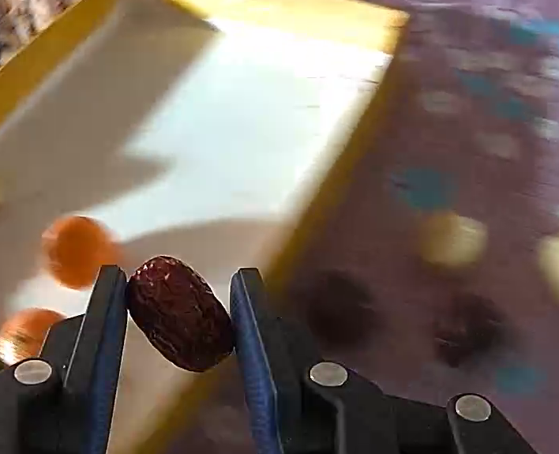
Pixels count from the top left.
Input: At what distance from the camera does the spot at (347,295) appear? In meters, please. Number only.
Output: 0.19
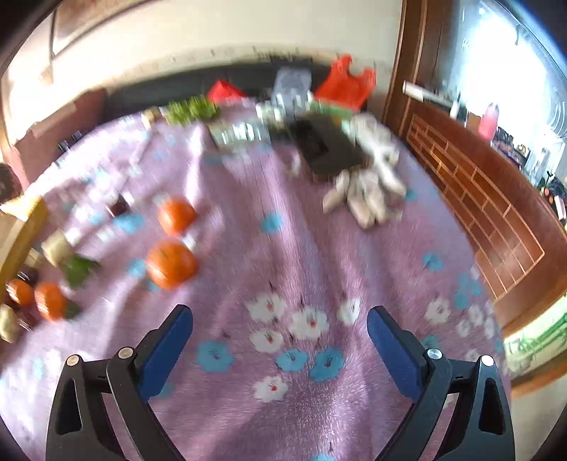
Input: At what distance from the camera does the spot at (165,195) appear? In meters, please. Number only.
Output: 0.23
